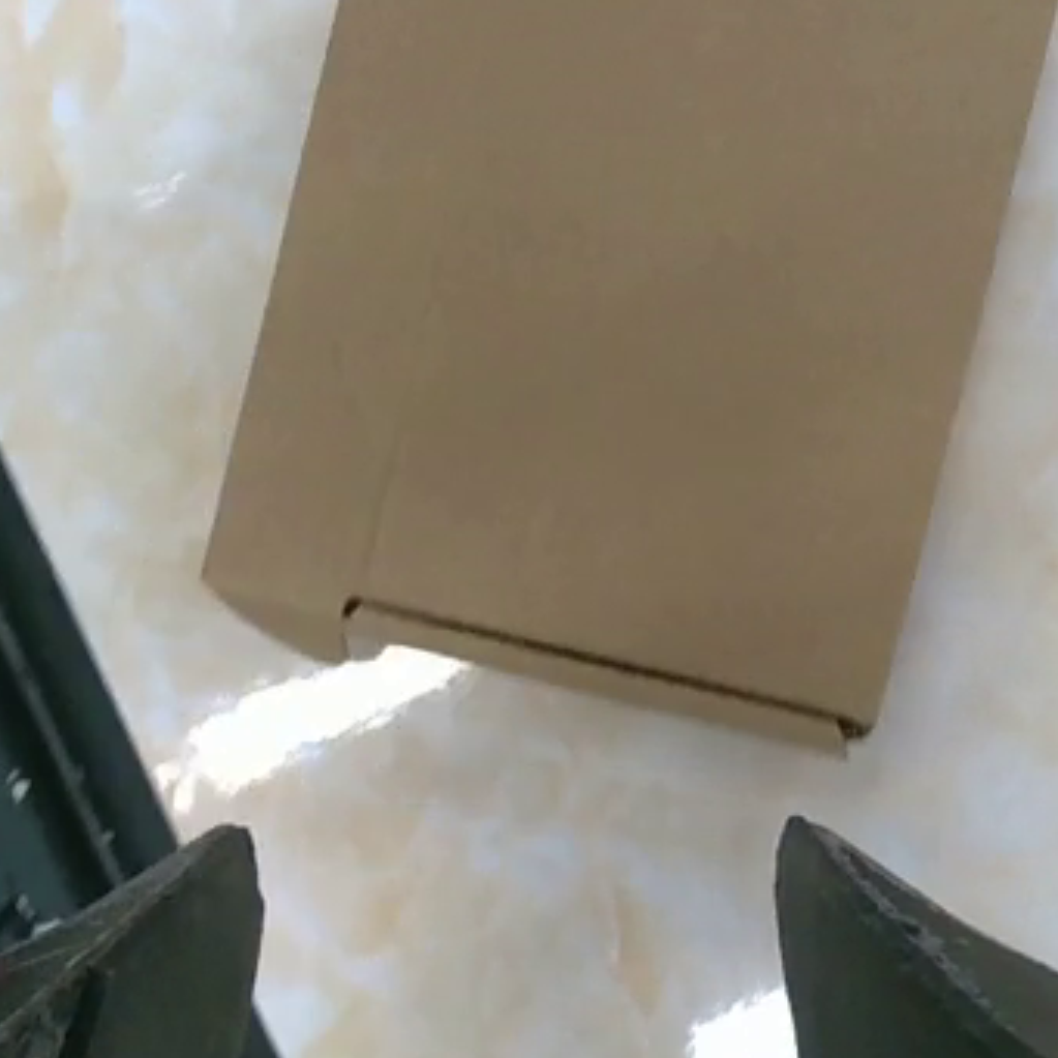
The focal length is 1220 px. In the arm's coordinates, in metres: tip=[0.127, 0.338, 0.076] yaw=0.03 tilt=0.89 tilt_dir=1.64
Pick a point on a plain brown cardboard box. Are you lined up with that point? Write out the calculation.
Plain brown cardboard box: at (643, 243)
Spot straight below the gripper: (538, 811)
Error right in the picture ~ 0.017 m
Error up in the picture ~ 0.090 m
Picture right, in the arm's axes = (cos(yaw), sin(yaw)) = (cos(0.03), sin(0.03)) = (1.000, 0.030)
Picture up, in the arm's axes = (-sin(yaw), cos(yaw)) = (-0.030, 1.000)
Move = error right * picture right + error up * picture up = 0.017 * (1.000, 0.030) + 0.090 * (-0.030, 1.000) = (0.014, 0.091) m
Goal = tip + move = (0.127, 0.338) + (0.014, 0.091) = (0.141, 0.429) m
Length of the move = sqrt(0.014**2 + 0.091**2) = 0.092 m
Lined up (within 0.02 m)? 0.092 >= 0.02, so no
